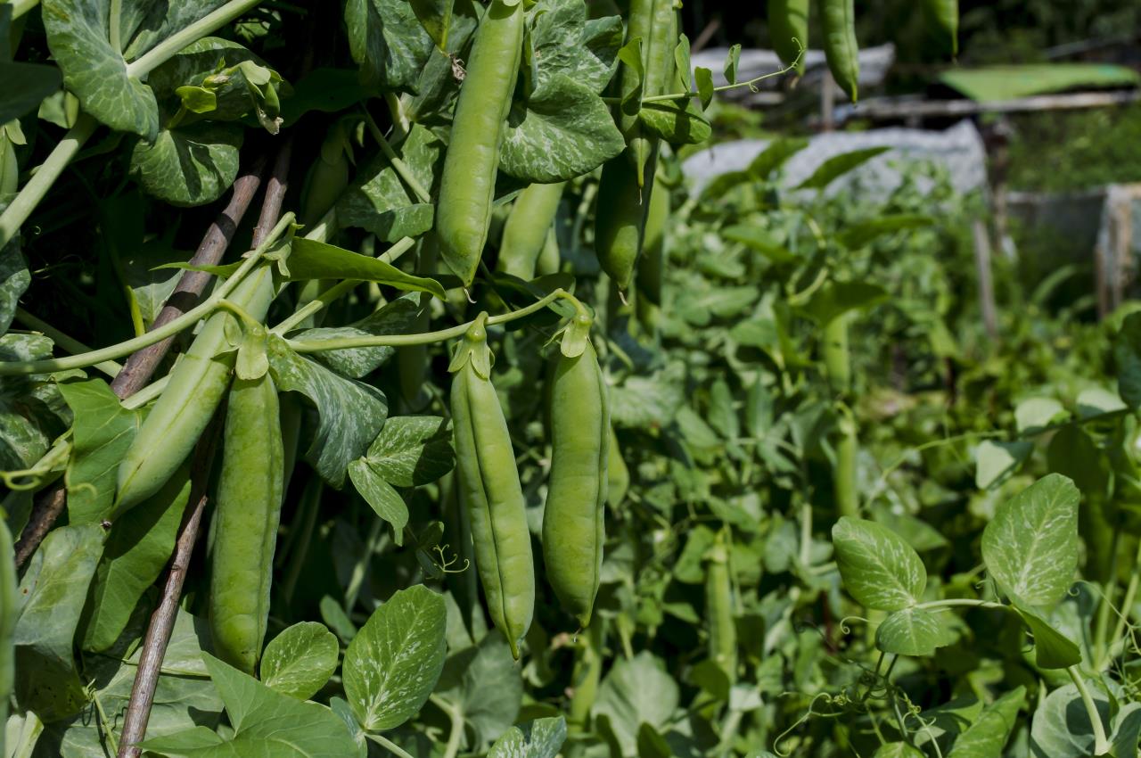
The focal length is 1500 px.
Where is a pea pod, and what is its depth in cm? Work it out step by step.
Location: (492, 489)
Edges: (468, 331), (516, 656)
Apparent size = √((516 - 468)² + (656 - 331)²) = 329 px
Physical size ≈ 8.5 cm
Depth = focal length · physical size / apparent size = 1500 · 8.5 / 329 = 38.8 cm
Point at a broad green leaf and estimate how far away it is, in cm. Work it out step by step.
Location: (53, 620)
Edges: (40, 718), (68, 526)
Apparent size = √((68 - 40)² + (718 - 526)²) = 194 px
Physical size ≈ 4.6 cm
Depth = focal length · physical size / apparent size = 1500 · 4.6 / 194 = 35.6 cm
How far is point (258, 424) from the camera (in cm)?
36.1
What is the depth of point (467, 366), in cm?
38.2
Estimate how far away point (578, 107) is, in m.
0.411
